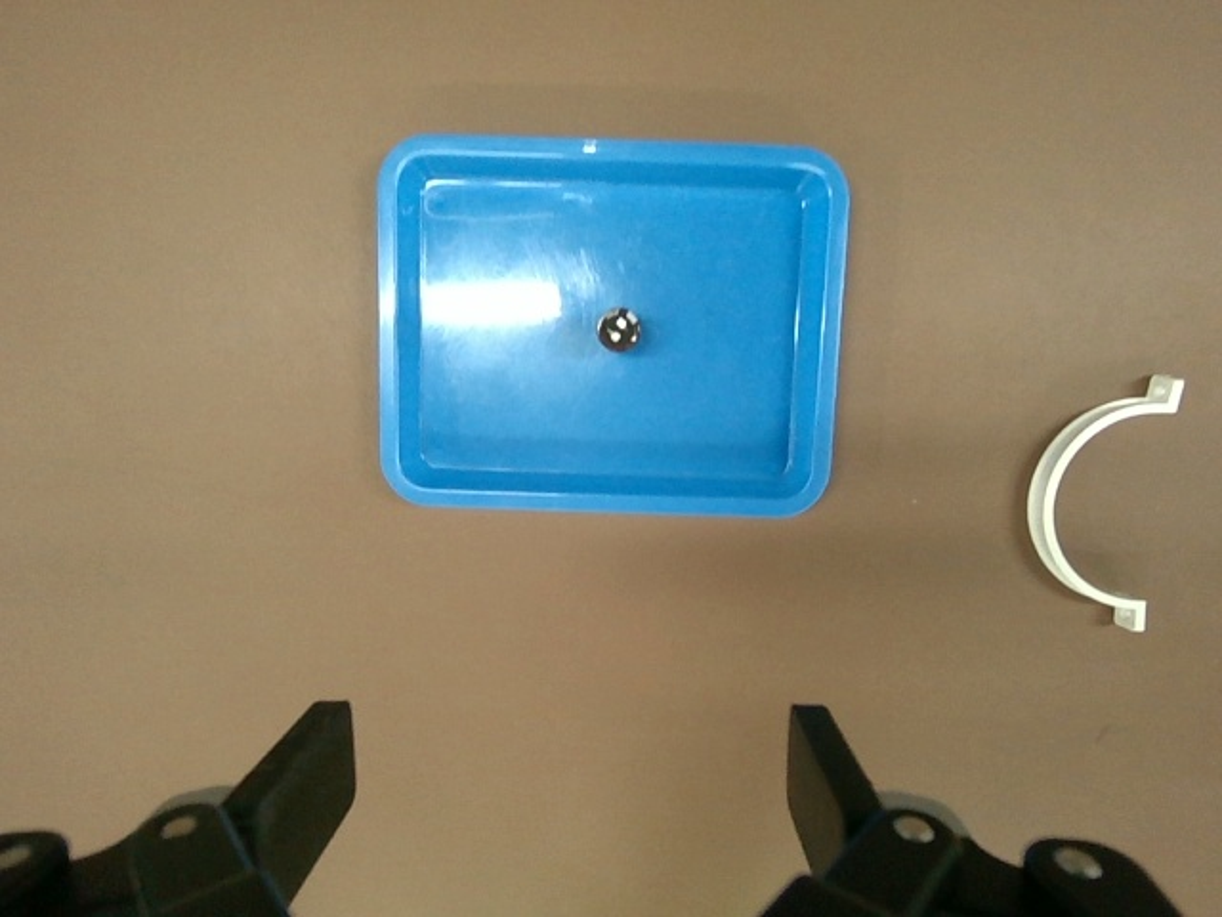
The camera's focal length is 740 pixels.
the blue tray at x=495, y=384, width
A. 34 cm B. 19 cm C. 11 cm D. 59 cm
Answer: A. 34 cm
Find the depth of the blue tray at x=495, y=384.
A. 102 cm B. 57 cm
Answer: B. 57 cm
